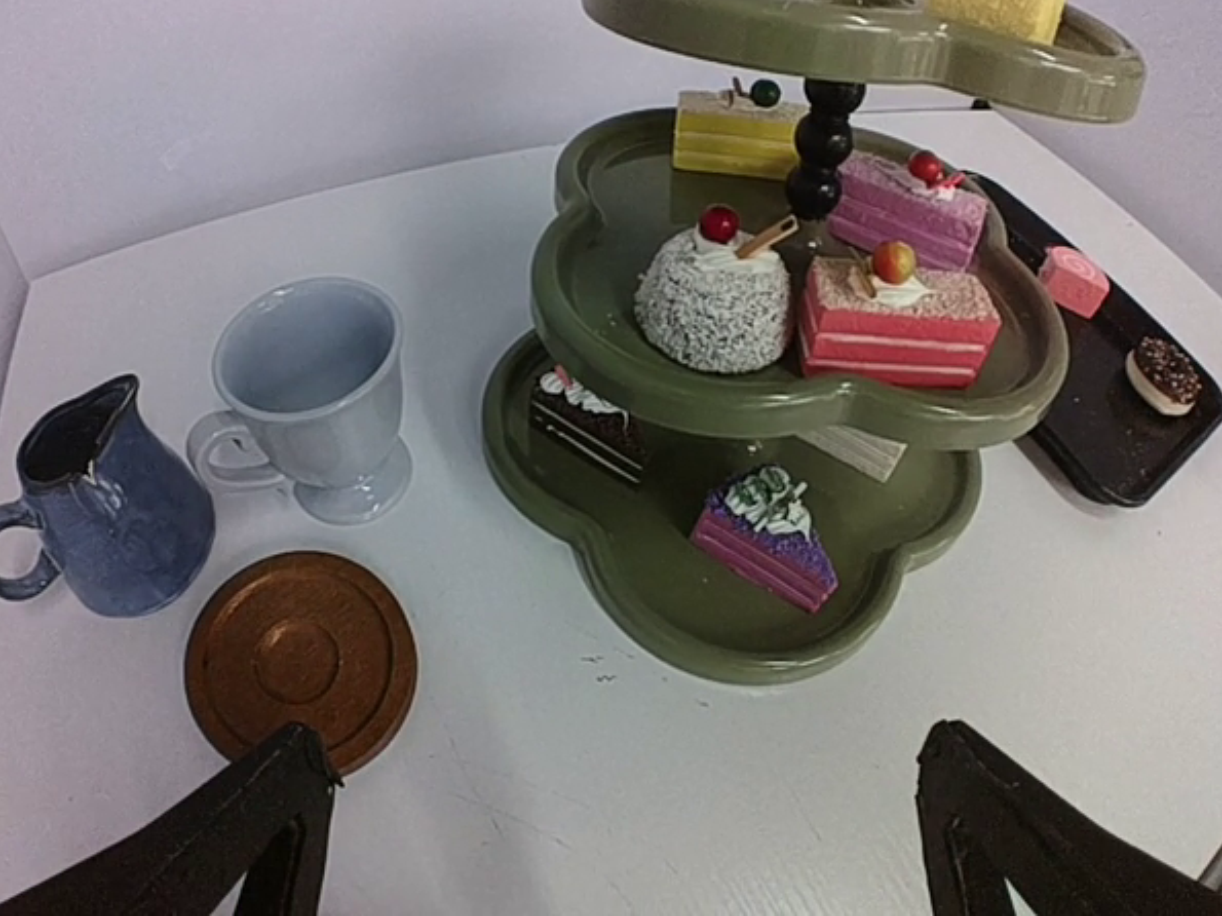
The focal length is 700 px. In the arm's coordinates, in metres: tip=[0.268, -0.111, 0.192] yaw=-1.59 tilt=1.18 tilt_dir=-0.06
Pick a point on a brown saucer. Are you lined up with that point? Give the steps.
Brown saucer: pixel (304, 637)
Spot straight below the gripper: (577, 869)
Offset right in the picture ≈ -0.128 m
Offset up in the picture ≈ 0.088 m
Picture right, in the arm's axes = (cos(yaw), sin(yaw)) = (cos(-1.59), sin(-1.59)) = (-0.019, -1.000)
Picture up, in the arm's axes = (-sin(yaw), cos(yaw)) = (1.000, -0.019)
Move = offset right × picture right + offset up × picture up = -0.128 × (-0.019, -1.000) + 0.088 × (1.000, -0.019) = (0.090, 0.126) m
Goal = tip + move = (0.268, -0.111) + (0.090, 0.126) = (0.358, 0.015) m
Distance to move = √(0.090² + 0.126²) = 0.155 m
Lined up (within 0.02 m)? 0.155 ≥ 0.02, so no
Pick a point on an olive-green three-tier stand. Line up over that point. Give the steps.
Olive-green three-tier stand: pixel (824, 3)
Spot straight below the gripper: (577, 869)
Offset right in the picture ≈ 0.037 m
Offset up in the picture ≈ 0.141 m
Picture right, in the arm's axes = (cos(yaw), sin(yaw)) = (cos(-1.59), sin(-1.59)) = (-0.019, -1.000)
Picture up, in the arm's axes = (-sin(yaw), cos(yaw)) = (1.000, -0.019)
Move = offset right × picture right + offset up × picture up = 0.037 × (-0.019, -1.000) + 0.141 × (1.000, -0.019) = (0.140, -0.040) m
Goal = tip + move = (0.268, -0.111) + (0.140, -0.040) = (0.408, -0.151) m
Distance to move = √(0.140² + (-0.040)²) = 0.146 m
Lined up already (within 0.02 m)? 0.146 ≥ 0.02, so no
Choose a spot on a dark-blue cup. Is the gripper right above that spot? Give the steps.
Dark-blue cup: pixel (122, 514)
Spot straight below the gripper: (577, 869)
Offset right in the picture ≈ -0.214 m
Offset up in the picture ≈ 0.111 m
Picture right, in the arm's axes = (cos(yaw), sin(yaw)) = (cos(-1.59), sin(-1.59)) = (-0.019, -1.000)
Picture up, in the arm's axes = (-sin(yaw), cos(yaw)) = (1.000, -0.019)
Move = offset right × picture right + offset up × picture up = -0.214 × (-0.019, -1.000) + 0.111 × (1.000, -0.019) = (0.115, 0.212) m
Goal = tip + move = (0.268, -0.111) + (0.115, 0.212) = (0.383, 0.101) m
Distance to move = √(0.115² + 0.212²) = 0.241 m
Lined up (within 0.02 m)? 0.241 ≥ 0.02, so no
